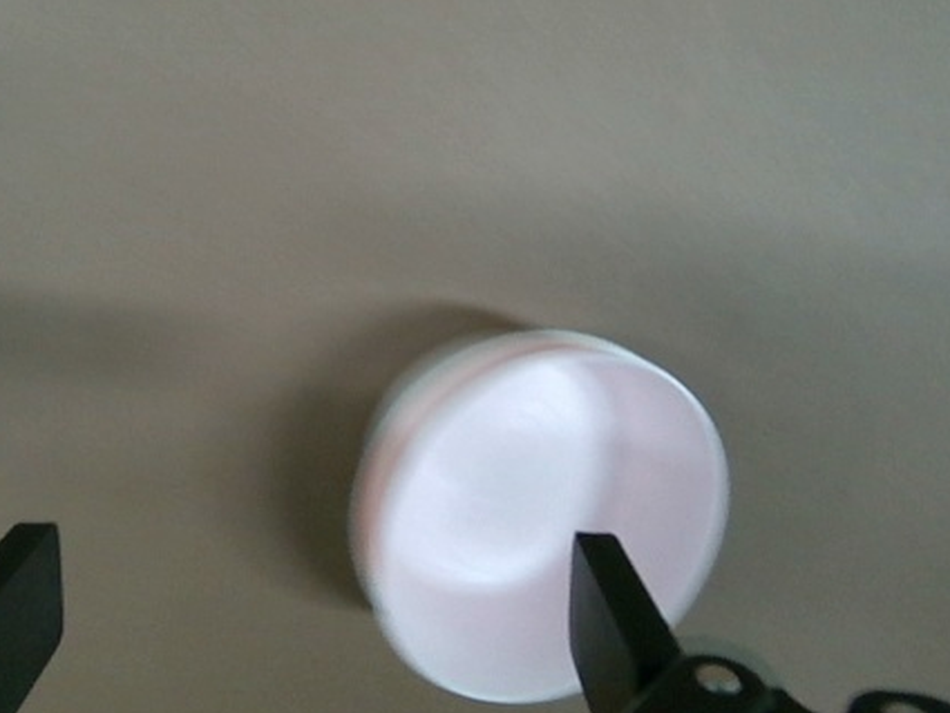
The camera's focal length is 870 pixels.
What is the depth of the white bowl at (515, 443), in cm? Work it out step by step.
True size ≈ 11.8 cm
Edges: (475, 699), (595, 338)
Size in pixels = √((595 − 475)² + (699 − 338)²) = 380 px
Distance from the camera = focal length × true size ÷ size in pixels = 870 × 11.8 ÷ 380 = 27.0 cm
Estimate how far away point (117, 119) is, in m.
0.268
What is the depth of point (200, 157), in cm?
27.4
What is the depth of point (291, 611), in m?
0.303
